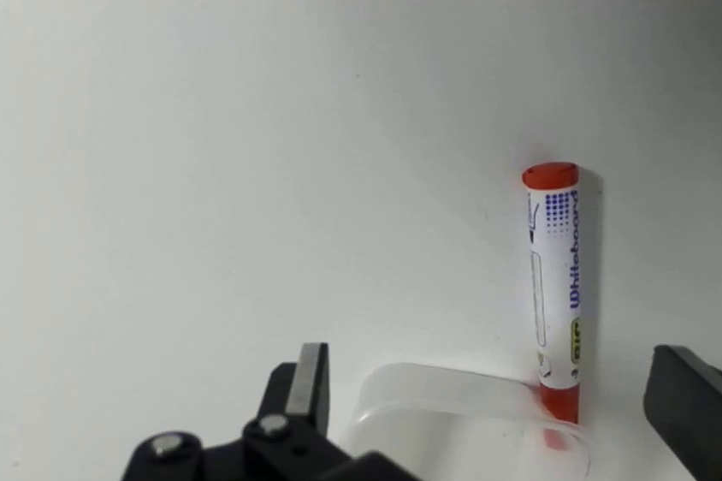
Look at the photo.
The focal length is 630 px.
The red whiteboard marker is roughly 0.7 inches across.
